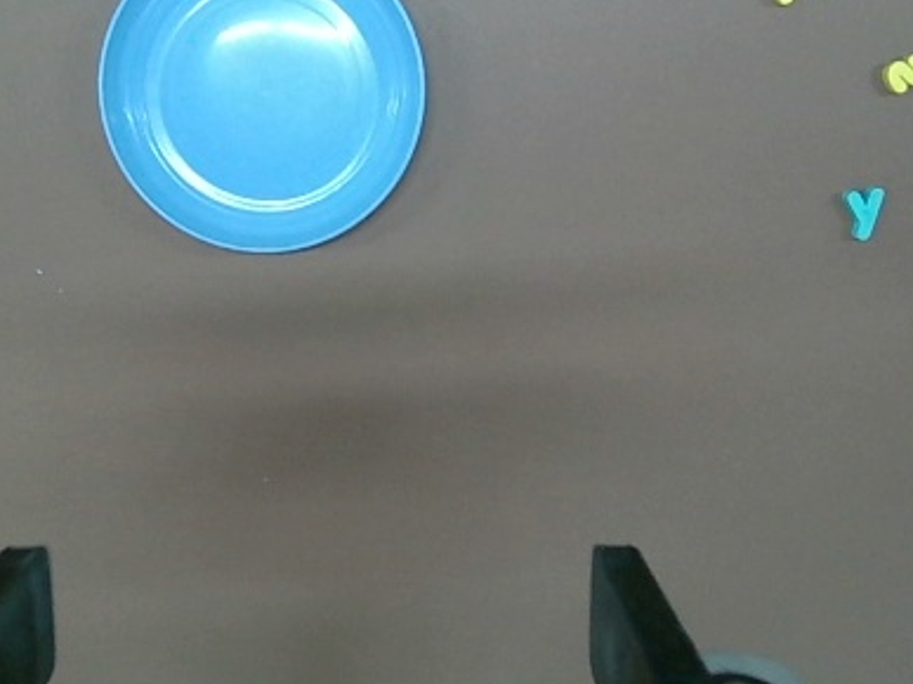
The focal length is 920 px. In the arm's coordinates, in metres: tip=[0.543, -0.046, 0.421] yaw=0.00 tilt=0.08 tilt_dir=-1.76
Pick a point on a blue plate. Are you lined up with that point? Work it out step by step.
Blue plate: at (263, 93)
Going straight down, the gripper lands at: (376, 209)
Error right in the image ~ -0.069 m
Error up in the image ~ 0.072 m
Image right, in the arm's axes = (cos(yaw), sin(yaw)) = (cos(0.00), sin(0.00)) = (1.000, 0.000)
Image up, in the arm's axes = (-sin(yaw), cos(yaw)) = (0.000, 1.000)
Move = error right * image right + error up * image up = -0.069 * (1.000, 0.000) + 0.072 * (0.000, 1.000) = (-0.069, 0.072) m
Goal = tip + move = (0.543, -0.046) + (-0.069, 0.072) = (0.474, 0.026) m
Length of the move = sqrt((-0.069)**2 + 0.072**2) = 0.100 m
Lined up (within 0.02 m)? 0.100 >= 0.02, so no
